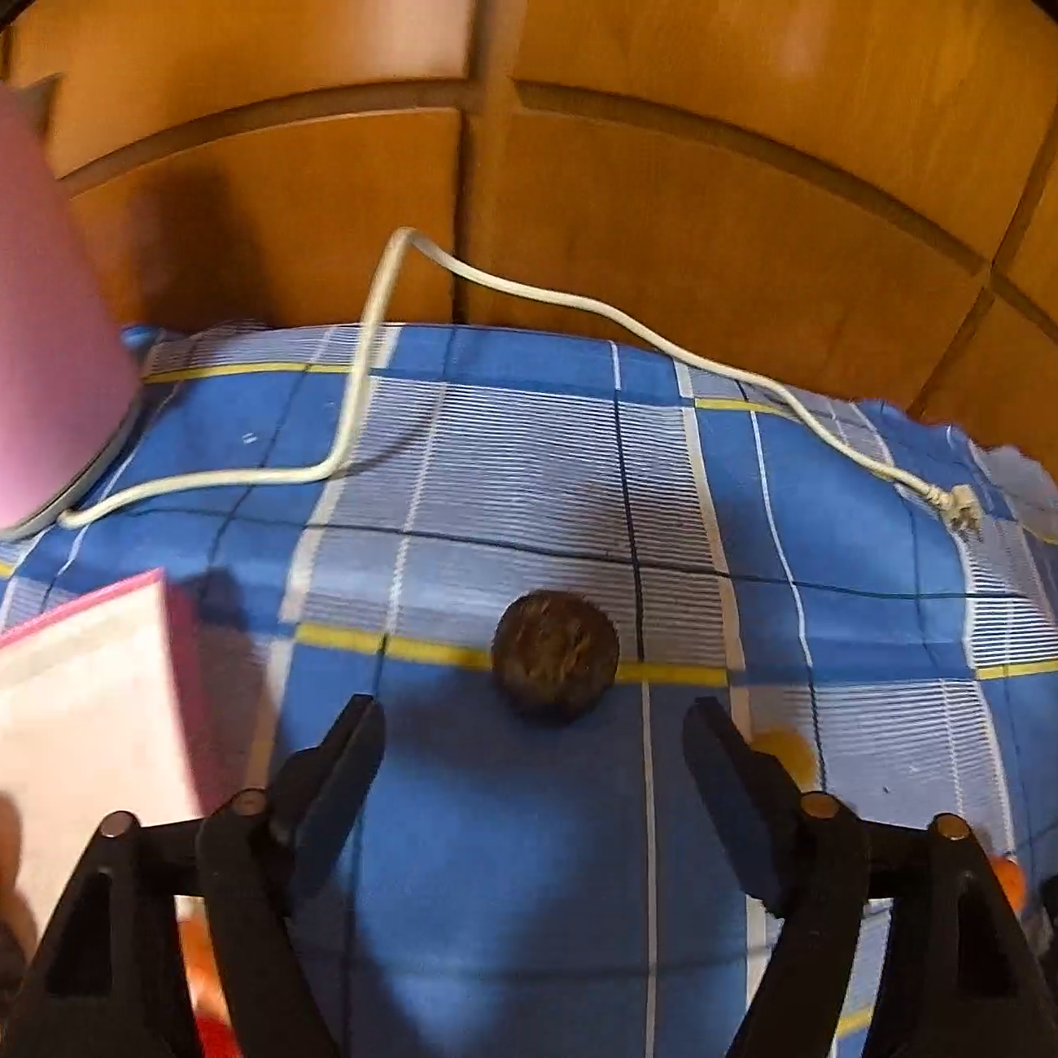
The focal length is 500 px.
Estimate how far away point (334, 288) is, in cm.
27.6
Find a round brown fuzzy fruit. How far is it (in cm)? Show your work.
Location: (555, 653)
Endpoints: (547, 721), (561, 591)
Size in pixels = sqrt((561 - 547)**2 + (721 - 591)**2) = 131 px
Actual size ~ 4.4 cm
Distance = focal length * actual size / size in pixels = 500 * 4.4 / 131 = 16.8 cm
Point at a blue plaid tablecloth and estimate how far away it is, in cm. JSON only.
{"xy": [504, 880], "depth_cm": 13.4}
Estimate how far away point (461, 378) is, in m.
0.257
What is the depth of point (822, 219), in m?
0.221
